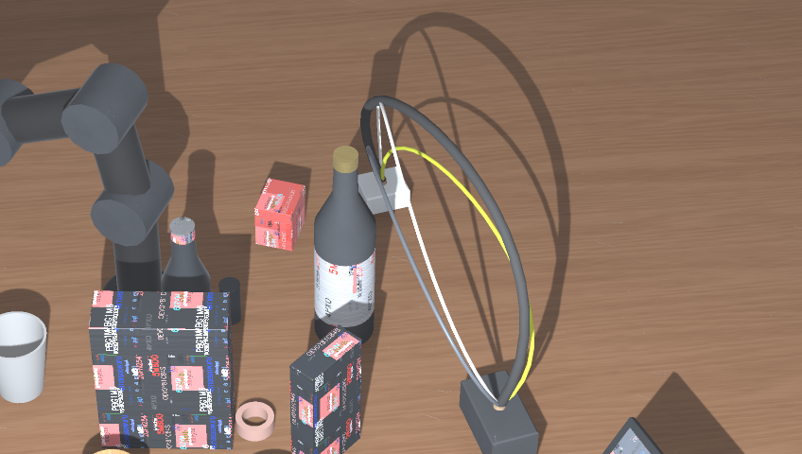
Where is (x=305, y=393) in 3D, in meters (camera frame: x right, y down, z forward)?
(-0.111, 0.193, 2.496)

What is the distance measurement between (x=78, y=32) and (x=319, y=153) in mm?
442

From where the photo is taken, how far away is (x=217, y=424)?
2.59 m

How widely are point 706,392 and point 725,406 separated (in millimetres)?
32

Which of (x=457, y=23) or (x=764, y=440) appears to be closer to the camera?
(x=764, y=440)

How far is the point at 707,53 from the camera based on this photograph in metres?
3.19

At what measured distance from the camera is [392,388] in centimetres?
270.2

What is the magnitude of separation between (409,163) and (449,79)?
0.19m

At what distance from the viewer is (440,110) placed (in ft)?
10.11

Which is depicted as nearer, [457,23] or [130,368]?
[130,368]

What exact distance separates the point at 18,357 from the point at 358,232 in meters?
0.44

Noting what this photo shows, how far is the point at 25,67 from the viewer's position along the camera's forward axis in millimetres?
3126

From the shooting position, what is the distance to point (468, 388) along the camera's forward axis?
263.8 cm

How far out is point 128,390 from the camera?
2547 mm

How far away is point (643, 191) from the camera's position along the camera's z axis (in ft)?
9.75

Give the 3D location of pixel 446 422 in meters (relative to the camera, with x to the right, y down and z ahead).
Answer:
(0.057, 0.241, 2.664)

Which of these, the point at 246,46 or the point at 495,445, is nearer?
the point at 495,445

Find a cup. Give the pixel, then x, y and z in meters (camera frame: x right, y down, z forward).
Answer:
(22, 357), at (-0.456, 0.157, 2.599)
